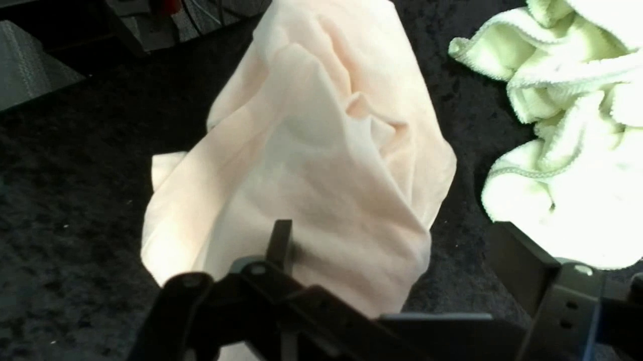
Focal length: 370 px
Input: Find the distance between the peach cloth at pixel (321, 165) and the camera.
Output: roughly 0.173 m
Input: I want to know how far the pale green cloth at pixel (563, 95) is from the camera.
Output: roughly 0.226 m
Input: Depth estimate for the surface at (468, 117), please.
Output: roughly 0.262 m
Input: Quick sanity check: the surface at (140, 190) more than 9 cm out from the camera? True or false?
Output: true
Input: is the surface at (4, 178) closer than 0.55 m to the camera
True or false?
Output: true
